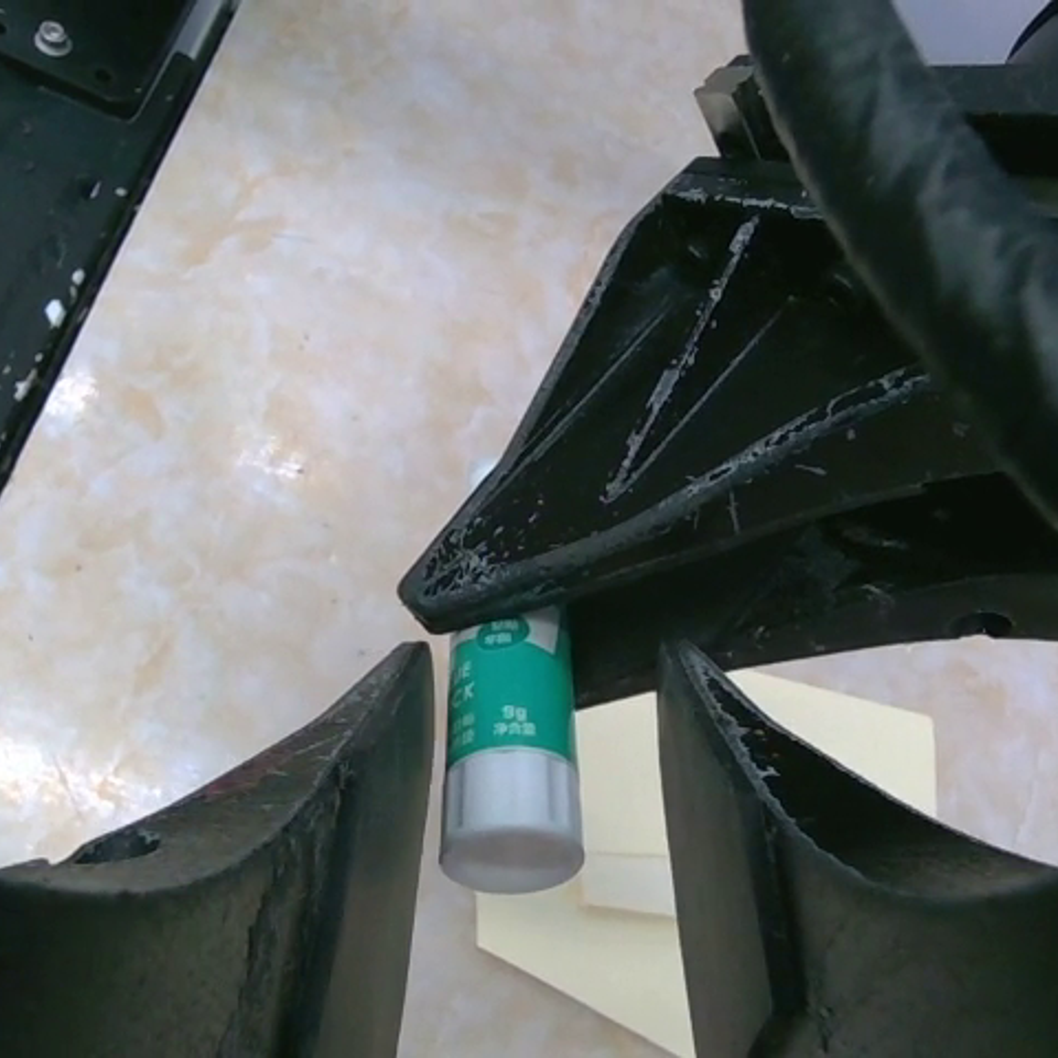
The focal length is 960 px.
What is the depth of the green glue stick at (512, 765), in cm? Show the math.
True size ≈ 3.9 cm
Edges: (512, 618), (512, 891)
Size in pixels = 891 − 618 = 273 px
Depth = focal length × true size ÷ size in pixels = 960 × 3.9 ÷ 273 = 13.7 cm
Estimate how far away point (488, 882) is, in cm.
13.0
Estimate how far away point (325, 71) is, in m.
0.45
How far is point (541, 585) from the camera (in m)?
0.14
